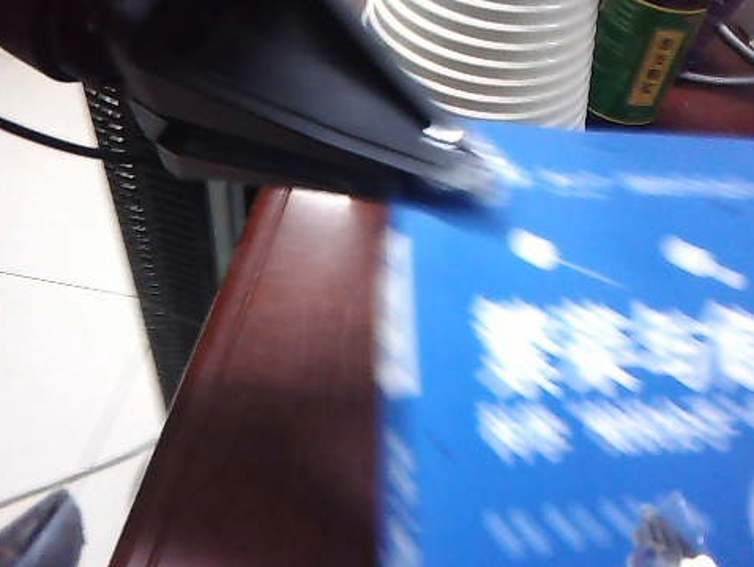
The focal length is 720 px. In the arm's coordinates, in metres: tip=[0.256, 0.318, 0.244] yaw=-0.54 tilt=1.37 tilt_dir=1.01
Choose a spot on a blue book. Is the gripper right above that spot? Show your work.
Blue book: at (647, 357)
Where the gripper would land: below the image
Gap right in the image: about 0.063 m
Gap up in the image: about 0.056 m
Image right, in the arm's axes = (cos(yaw), sin(yaw)) = (cos(-0.54), sin(-0.54)) = (0.858, -0.514)
Image up, in the arm's axes = (-sin(yaw), cos(yaw)) = (0.514, 0.858)
Move = gap right * image right + gap up * image up = 0.063 * (0.858, -0.514) + 0.056 * (0.514, 0.858) = (0.083, 0.016) m
Target = tip + move = (0.256, 0.318) + (0.083, 0.016) = (0.339, 0.334) m
Length of the move = sqrt(0.083^2 + 0.016^2) = 0.085 m
Lined up (within 0.02 m)? 0.085 >= 0.02, so no
